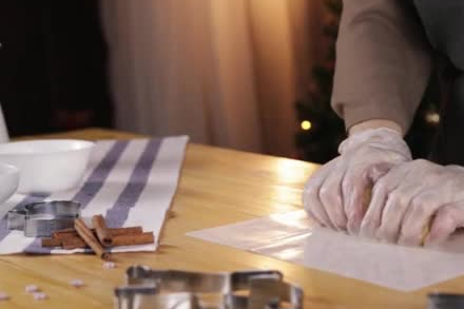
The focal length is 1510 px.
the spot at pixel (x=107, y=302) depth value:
1.30 m
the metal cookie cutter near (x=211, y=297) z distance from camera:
1.29 m
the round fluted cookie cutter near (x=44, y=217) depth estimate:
1.55 m
